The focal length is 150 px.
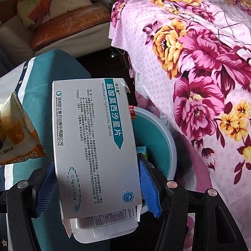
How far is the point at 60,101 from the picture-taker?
104mm

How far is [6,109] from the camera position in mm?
145

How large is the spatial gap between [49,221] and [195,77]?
323 mm

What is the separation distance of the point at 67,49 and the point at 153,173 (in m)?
1.089

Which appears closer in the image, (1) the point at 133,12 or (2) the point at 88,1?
(1) the point at 133,12

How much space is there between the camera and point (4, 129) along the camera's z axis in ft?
0.486

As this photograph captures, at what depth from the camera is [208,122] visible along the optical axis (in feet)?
0.636

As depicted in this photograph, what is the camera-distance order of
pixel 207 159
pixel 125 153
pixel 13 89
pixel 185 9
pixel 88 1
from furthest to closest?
pixel 88 1 → pixel 13 89 → pixel 185 9 → pixel 207 159 → pixel 125 153

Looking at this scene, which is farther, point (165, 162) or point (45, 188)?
point (165, 162)

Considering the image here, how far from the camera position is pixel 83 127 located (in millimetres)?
104

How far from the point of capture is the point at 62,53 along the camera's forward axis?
0.467 meters

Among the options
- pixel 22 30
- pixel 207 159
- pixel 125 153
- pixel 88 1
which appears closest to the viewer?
pixel 125 153

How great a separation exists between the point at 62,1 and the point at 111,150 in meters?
1.496

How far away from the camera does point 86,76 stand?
54.0 cm

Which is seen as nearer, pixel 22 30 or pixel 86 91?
pixel 86 91

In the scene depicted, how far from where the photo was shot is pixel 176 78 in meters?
0.256

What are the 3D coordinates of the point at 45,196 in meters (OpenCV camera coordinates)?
(-0.046, 0.044, 0.071)

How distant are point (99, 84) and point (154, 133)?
22.6 cm

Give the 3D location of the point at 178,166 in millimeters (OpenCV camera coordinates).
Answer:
(134, 100, 336)

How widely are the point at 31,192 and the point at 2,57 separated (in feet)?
3.650

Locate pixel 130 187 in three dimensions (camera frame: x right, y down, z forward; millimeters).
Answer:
(5, 46, 102)

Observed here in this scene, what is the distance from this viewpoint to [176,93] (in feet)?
0.840

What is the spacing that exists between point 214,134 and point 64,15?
135.7 centimetres
